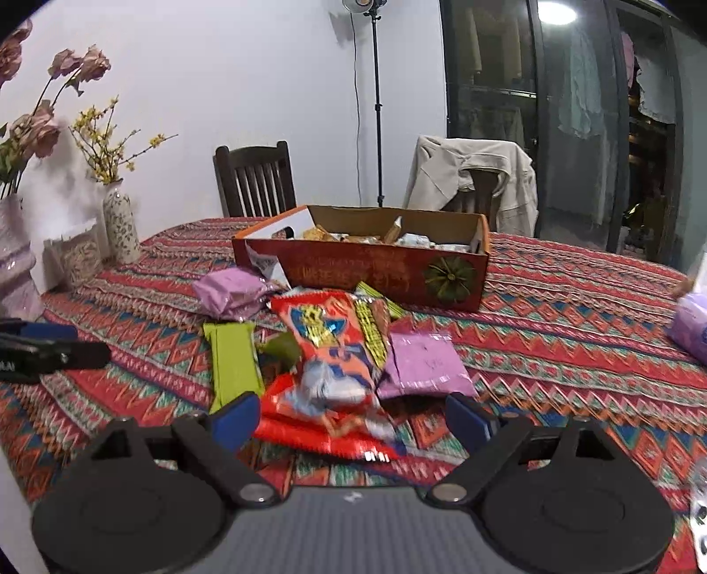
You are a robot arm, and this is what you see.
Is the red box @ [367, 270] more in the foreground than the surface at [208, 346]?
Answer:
nope
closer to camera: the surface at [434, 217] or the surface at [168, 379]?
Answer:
the surface at [168, 379]
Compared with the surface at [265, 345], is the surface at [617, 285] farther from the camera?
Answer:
yep
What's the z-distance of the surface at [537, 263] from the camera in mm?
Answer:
491 mm
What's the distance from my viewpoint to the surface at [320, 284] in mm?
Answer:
406 mm
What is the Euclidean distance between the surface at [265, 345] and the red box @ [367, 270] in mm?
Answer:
153 mm
